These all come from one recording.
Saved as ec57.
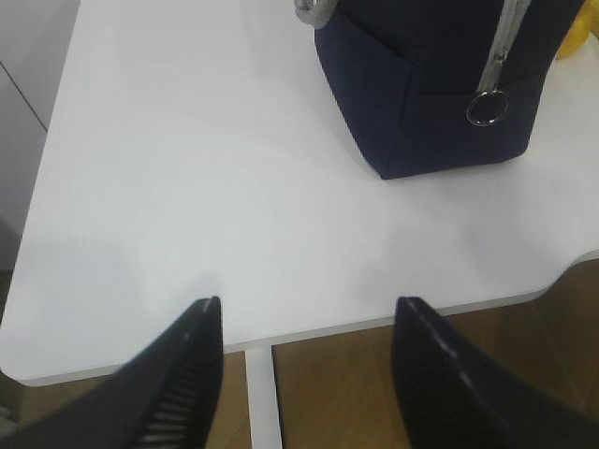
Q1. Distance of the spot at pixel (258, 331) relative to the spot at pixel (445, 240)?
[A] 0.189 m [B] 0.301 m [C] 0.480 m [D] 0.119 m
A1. [A]

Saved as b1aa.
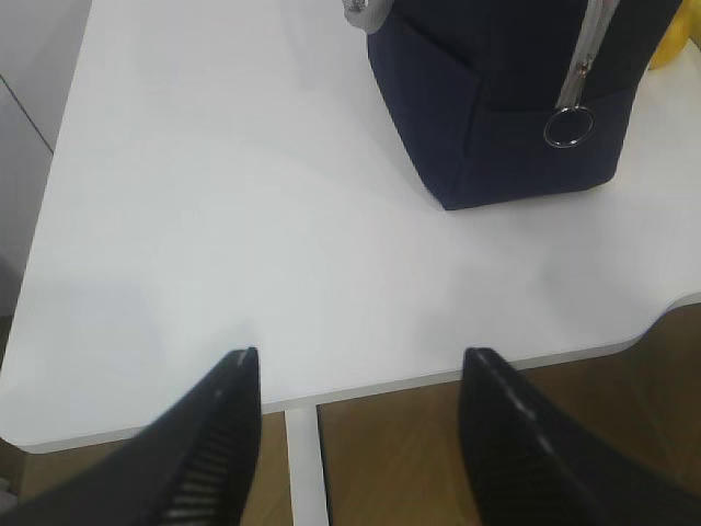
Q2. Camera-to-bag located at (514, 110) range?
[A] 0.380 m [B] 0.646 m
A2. [A]

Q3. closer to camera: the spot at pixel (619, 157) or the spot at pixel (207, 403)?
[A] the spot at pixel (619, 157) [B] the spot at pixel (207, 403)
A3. [B]

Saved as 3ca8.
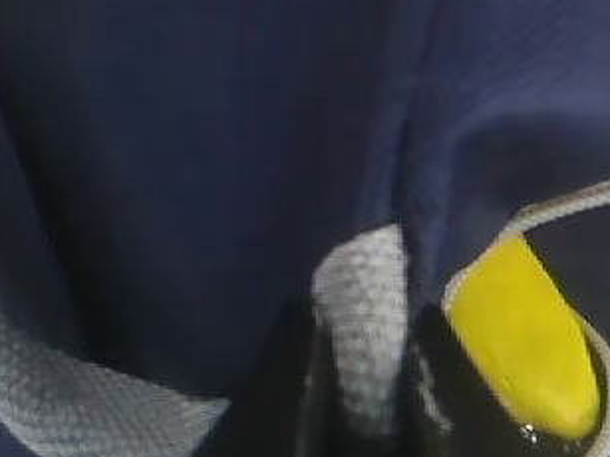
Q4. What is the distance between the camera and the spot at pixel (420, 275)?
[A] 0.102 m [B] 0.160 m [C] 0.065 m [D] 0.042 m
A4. [A]

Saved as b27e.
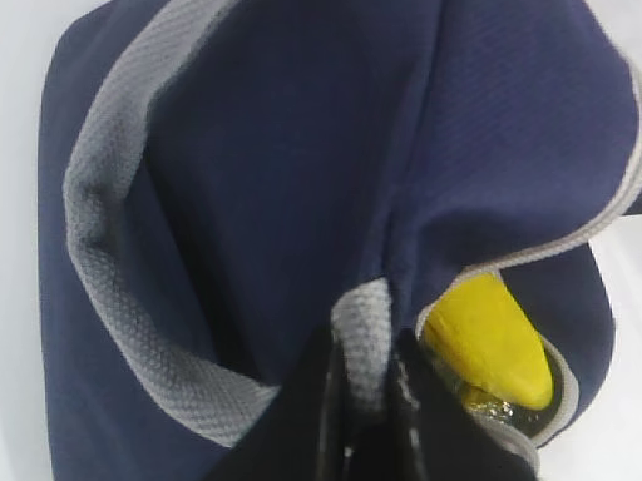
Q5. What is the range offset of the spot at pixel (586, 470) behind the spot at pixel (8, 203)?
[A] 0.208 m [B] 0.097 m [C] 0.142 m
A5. [C]

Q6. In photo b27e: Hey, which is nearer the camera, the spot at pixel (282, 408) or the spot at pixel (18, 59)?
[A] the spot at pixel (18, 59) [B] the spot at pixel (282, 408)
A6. [B]

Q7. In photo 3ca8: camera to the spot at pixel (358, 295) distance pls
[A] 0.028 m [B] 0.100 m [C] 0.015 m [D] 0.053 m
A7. [B]

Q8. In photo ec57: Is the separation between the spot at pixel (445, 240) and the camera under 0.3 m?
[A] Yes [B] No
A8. [B]

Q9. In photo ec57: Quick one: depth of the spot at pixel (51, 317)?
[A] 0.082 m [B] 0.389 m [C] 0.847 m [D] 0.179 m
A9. [B]

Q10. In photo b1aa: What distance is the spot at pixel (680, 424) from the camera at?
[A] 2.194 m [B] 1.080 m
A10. [B]

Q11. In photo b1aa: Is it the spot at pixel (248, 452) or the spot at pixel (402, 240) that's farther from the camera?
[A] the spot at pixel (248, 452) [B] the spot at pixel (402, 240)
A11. [B]

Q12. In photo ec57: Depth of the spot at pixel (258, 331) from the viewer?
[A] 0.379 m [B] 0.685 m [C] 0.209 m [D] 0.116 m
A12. [A]

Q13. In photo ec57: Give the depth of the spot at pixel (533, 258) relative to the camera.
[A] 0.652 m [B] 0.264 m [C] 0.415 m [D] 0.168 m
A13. [C]

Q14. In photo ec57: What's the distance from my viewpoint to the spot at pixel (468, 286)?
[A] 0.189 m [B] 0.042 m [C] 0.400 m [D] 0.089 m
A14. [C]

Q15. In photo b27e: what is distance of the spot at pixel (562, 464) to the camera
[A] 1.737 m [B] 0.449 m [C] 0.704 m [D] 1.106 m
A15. [B]

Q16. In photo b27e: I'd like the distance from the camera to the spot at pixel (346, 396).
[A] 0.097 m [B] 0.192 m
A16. [A]

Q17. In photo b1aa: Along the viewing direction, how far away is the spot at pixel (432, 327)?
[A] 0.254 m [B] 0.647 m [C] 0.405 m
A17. [C]

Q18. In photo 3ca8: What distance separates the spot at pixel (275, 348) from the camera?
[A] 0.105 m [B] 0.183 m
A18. [A]

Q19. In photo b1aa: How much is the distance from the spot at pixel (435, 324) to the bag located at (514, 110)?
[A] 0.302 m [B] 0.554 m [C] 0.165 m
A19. [C]

